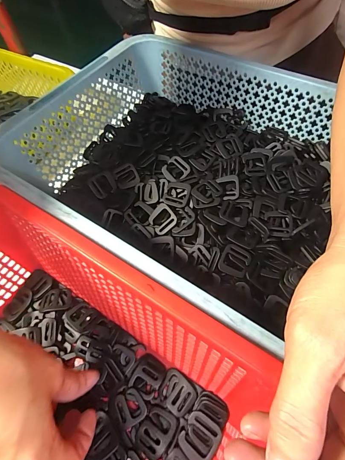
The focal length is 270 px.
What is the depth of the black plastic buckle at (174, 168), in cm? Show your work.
Endpoints: (166, 161), (186, 177)
Actual span: about 3.2 cm
Apparent span = sqrt((186 - 166)^2 + (177 - 161)^2) = 26 px
Depth = focal length * actual span / apparent span = 270 * 3.2 / 26 = 33.2 cm
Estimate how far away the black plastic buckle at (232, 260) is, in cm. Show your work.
Endpoints: (240, 247), (228, 274)
Actual span: about 3.1 cm
Apparent span = sqrt((240 - 228)^2 + (274 - 247)^2) = 30 px
Depth = focal length * actual span / apparent span = 270 * 3.1 / 30 = 27.9 cm
